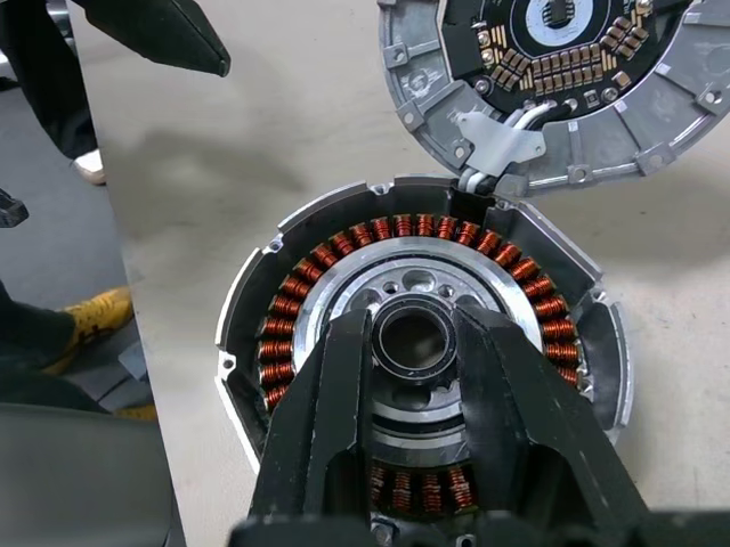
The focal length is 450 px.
Less than 10 cm between the lens and the surface at (x=124, y=202)? True or false?
false
Where along the depth axis is the surface at (x=161, y=288), counting from the camera?
15.4 cm
The surface at (x=32, y=473) is it farther from camera than the surface at (x=413, y=225)? True or false?
true
Which is nearer in depth, the surface at (x=114, y=88) or the surface at (x=326, y=392)?
the surface at (x=326, y=392)
How far is the surface at (x=341, y=68) from me, looking through this camera?
20.4 cm
